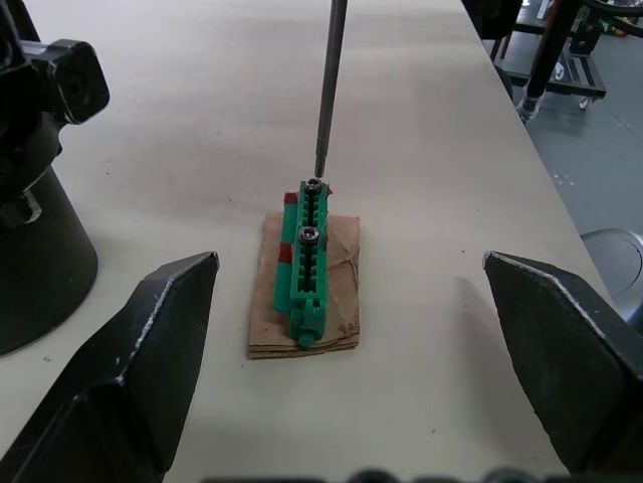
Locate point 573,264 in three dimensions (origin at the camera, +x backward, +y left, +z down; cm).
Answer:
(-11.9, -7.6, 0.7)

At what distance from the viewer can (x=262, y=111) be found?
0.608 feet

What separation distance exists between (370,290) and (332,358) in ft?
0.078

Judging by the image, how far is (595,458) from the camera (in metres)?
0.062

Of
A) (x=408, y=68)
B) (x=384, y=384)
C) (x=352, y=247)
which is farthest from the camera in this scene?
(x=408, y=68)

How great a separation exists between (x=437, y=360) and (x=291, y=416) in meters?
0.037

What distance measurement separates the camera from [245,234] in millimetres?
127

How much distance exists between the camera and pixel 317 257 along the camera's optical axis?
9.9 cm

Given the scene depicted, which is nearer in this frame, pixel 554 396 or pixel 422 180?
pixel 554 396

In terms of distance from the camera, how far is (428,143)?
168mm

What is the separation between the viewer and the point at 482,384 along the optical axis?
0.302 ft

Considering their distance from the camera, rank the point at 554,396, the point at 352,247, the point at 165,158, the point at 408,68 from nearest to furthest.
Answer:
the point at 554,396 → the point at 352,247 → the point at 165,158 → the point at 408,68

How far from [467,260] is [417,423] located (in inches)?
2.09

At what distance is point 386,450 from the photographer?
8.2 cm

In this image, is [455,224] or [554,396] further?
[455,224]

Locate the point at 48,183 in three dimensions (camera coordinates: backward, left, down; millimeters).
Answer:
(-89, 61, -13)

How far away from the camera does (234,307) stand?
10.7 cm

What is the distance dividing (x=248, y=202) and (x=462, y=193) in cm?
7.6

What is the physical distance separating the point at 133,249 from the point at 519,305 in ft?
0.353

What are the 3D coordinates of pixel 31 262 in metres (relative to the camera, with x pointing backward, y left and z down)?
(-0.088, 0.065, 0.005)

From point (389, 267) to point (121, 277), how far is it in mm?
78

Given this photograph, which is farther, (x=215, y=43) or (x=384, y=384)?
(x=215, y=43)

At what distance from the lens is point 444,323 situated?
0.104m
